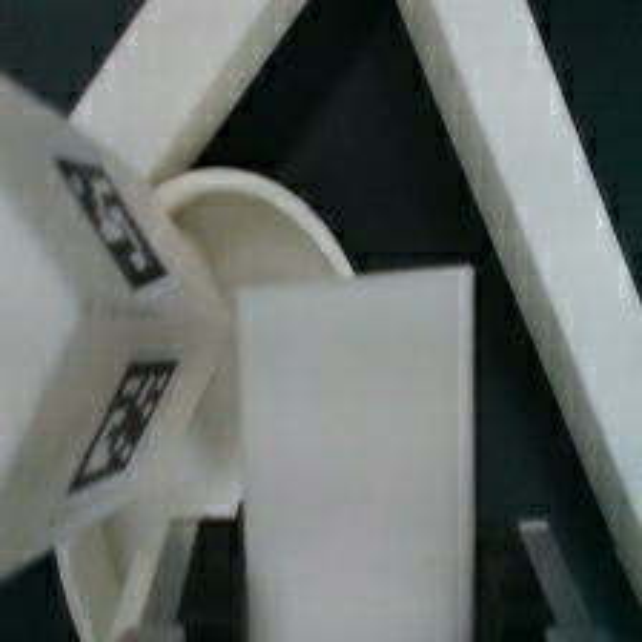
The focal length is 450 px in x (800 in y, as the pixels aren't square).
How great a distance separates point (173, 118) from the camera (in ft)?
0.412

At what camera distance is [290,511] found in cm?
7.6

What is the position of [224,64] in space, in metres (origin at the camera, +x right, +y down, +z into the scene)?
(-0.028, -0.039, 0.125)

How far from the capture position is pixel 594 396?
0.132 meters

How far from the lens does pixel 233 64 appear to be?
0.128 meters

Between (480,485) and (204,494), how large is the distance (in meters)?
0.098

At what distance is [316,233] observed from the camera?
129mm

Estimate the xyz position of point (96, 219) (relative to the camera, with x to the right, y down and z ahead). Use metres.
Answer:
(-0.042, -0.010, 0.084)

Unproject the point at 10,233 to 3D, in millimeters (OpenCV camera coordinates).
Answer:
(-45, -7, 64)

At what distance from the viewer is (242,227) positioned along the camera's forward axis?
144mm

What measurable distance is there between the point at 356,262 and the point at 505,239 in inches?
1.92

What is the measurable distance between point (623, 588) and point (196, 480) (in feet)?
0.516

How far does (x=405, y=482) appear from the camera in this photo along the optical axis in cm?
7.5

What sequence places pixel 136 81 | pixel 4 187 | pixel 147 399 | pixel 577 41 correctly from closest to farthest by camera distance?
1. pixel 4 187
2. pixel 147 399
3. pixel 136 81
4. pixel 577 41

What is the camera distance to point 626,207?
0.518 feet

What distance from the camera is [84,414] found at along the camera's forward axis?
78 mm

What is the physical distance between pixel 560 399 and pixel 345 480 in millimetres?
115

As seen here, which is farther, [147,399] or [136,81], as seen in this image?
[136,81]

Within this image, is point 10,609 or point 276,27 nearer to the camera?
point 276,27

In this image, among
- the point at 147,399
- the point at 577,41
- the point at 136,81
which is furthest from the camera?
the point at 577,41

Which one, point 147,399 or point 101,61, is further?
point 101,61

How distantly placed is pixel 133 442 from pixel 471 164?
11.0cm

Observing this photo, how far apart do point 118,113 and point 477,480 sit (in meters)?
0.135
